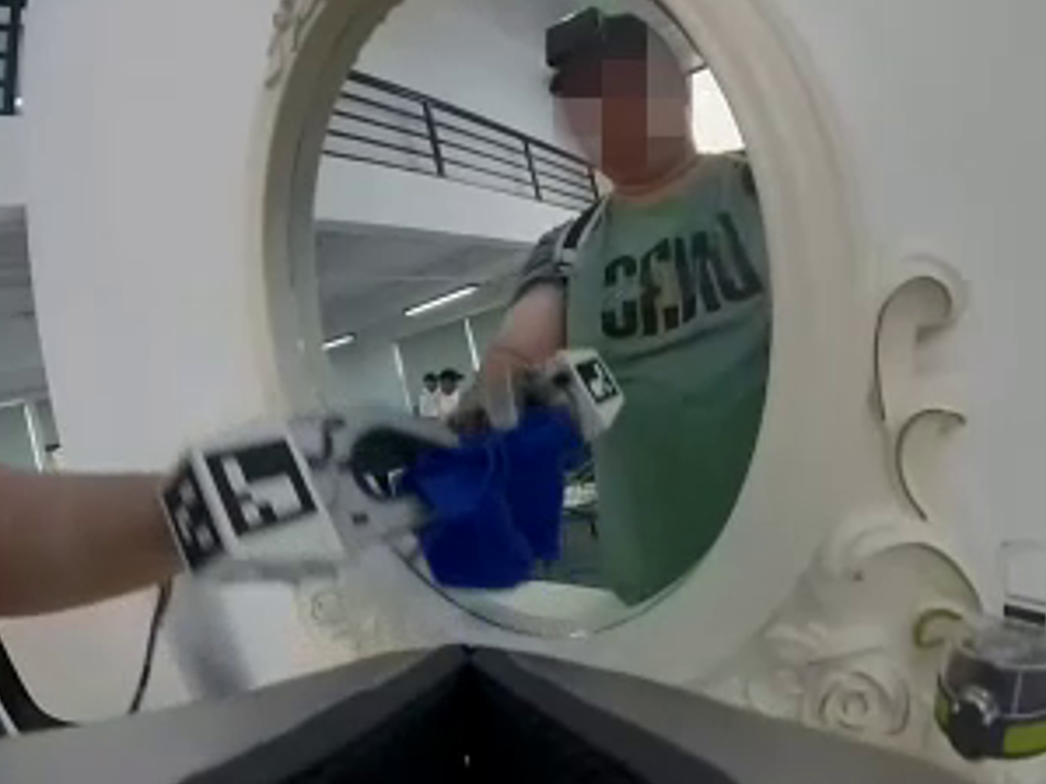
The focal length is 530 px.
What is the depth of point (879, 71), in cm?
19.4
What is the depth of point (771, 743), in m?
0.06
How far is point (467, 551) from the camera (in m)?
0.34
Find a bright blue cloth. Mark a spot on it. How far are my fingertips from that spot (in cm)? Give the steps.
Where the fingertips would meet: at (434, 641), depth ≈ 10.7 cm
Bright blue cloth: at (495, 488), depth ≈ 33.8 cm
Forward = object depth − fingertip depth = 33.8 − 10.7 = 23.1 cm
Right of the fingertips ≈ 2.5 cm
Down from the fingertips ≈ 0.9 cm
Distance = √(forward² + right² + down²) = √(23.1² + 2.5² + 0.9²) = 23.3 cm
